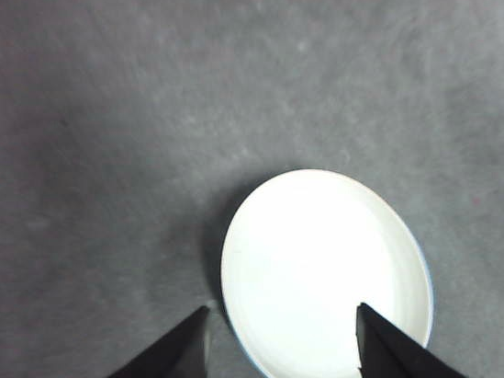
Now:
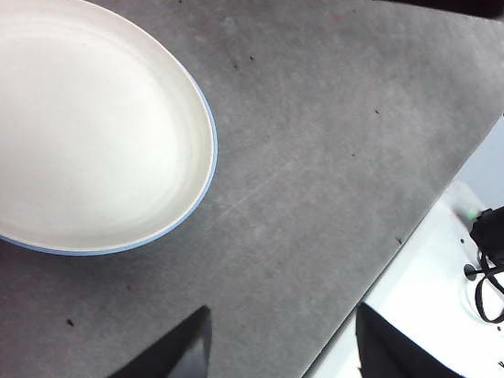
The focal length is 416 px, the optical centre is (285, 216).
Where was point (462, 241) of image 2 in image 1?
out of view
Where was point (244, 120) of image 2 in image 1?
hidden
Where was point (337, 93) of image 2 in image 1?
[469, 298]
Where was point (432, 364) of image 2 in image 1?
on the gripper
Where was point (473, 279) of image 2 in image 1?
out of view
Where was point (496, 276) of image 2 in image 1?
out of view
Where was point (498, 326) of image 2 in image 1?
out of view
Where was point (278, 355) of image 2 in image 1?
out of view
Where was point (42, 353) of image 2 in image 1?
out of view
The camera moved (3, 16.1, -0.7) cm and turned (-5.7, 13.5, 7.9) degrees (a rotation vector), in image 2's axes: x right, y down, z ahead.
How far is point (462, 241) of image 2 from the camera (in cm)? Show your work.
Match in image 1: out of view, so can't triangulate
Depth ≈ 50.2 cm
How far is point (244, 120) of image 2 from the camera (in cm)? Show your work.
Match in image 1: hidden, so can't triangulate
Depth ≈ 40.3 cm
